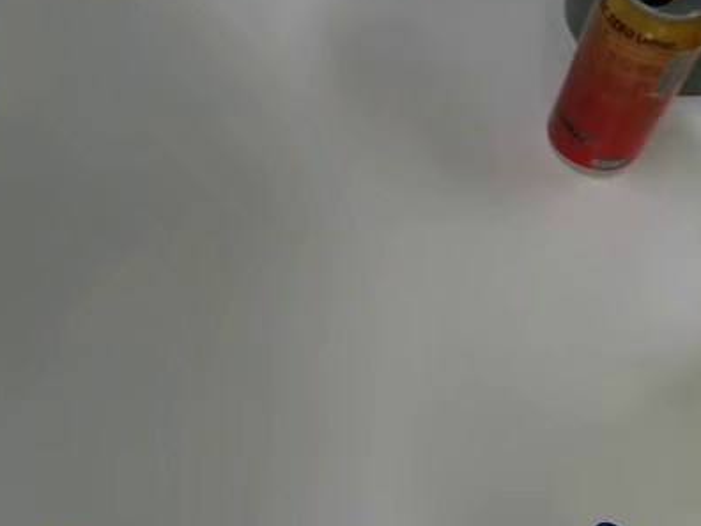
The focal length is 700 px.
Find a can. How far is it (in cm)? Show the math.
Pixel: (632, 62)
Endpoints: (583, 30), (678, 89)
Size in the image = √((678 - 583)² + (89 - 30)²) = 112 px
Physical size ≈ 6.4 cm
Distance = focal length × physical size / size in the image = 700 × 6.4 / 112 = 40.0 cm
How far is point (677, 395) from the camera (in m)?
0.40
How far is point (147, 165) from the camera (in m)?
0.45
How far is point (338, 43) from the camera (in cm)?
51.4
